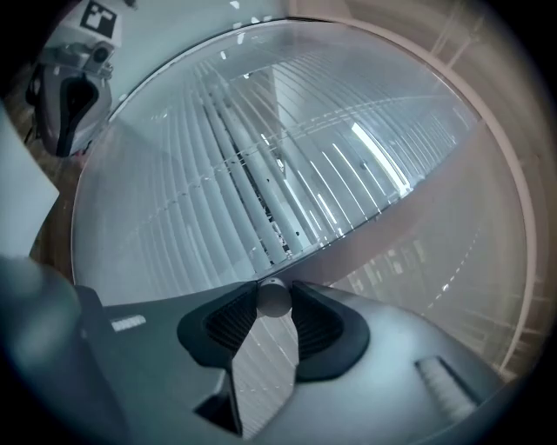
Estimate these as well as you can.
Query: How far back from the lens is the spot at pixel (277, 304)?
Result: ~9.8 centimetres.
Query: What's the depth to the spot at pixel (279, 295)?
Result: ~9.9 centimetres.
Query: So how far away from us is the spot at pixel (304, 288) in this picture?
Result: ~8.2 centimetres.
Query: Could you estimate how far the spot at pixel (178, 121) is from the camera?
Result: ~20.1 centimetres.
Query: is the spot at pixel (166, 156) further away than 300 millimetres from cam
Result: No.
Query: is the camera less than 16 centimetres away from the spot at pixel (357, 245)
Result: Yes.
